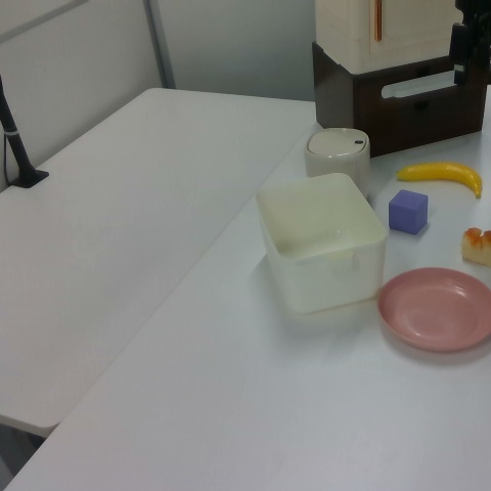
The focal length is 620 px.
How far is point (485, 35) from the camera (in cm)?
107.7
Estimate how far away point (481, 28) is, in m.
1.023
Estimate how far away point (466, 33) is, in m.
0.994
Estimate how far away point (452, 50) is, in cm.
101.8
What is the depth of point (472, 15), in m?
1.003
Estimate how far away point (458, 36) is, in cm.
100.0
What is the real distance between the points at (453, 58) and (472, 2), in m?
0.089
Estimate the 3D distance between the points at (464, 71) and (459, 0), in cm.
11.2
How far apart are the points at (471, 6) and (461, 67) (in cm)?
9.4
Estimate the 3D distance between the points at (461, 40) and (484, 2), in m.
0.066
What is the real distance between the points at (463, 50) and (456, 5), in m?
0.079
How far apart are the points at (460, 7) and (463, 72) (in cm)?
10.2
